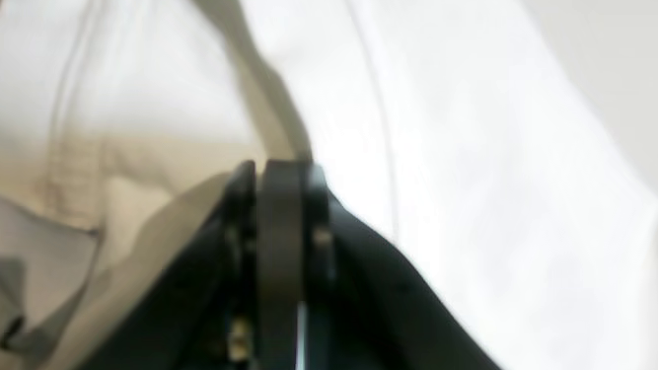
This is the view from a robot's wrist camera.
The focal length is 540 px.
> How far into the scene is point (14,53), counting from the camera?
13.6 cm
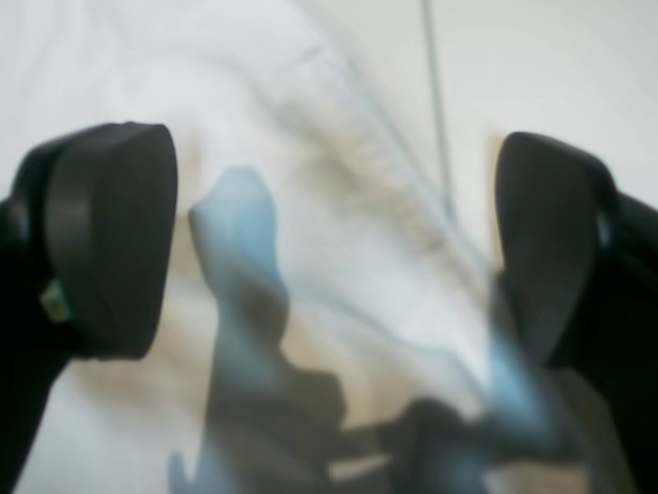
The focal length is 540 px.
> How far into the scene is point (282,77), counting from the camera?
13.8 cm
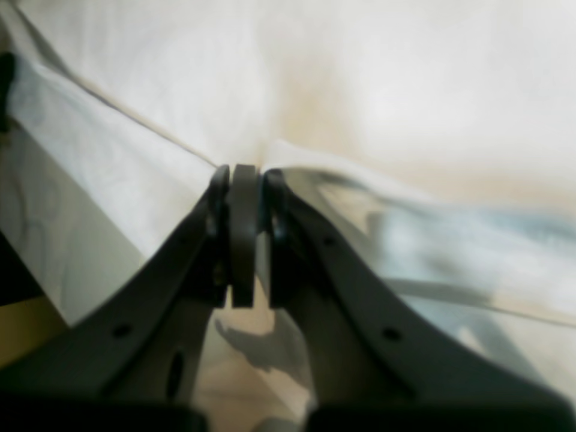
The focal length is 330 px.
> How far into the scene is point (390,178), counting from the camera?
15.3 cm
